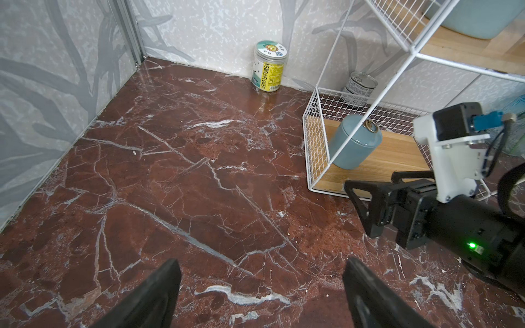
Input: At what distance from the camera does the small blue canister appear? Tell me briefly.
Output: Estimated at 0.316 m.
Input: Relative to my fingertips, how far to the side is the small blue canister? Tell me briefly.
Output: About 0.182 m right.
